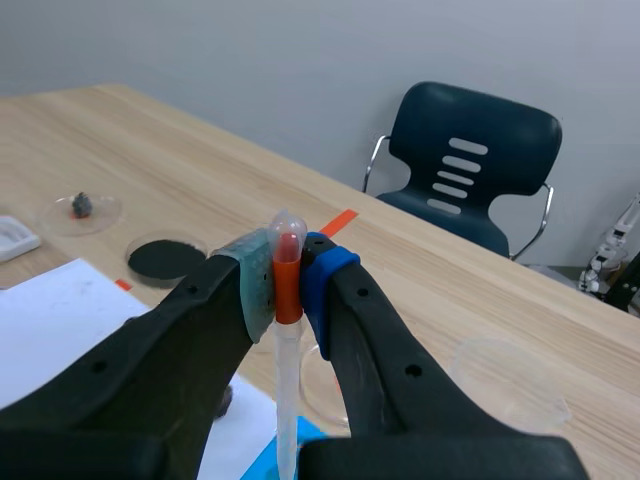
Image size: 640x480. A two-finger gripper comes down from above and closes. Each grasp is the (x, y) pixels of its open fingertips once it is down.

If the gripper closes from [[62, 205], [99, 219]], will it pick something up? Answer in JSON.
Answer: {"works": true}

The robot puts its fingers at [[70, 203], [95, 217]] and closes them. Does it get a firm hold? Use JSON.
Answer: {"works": true}

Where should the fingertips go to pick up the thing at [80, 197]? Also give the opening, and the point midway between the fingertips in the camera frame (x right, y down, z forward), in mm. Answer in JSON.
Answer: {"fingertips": [[70, 214], [94, 205]], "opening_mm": 31, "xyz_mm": [-304, -35, 483]}

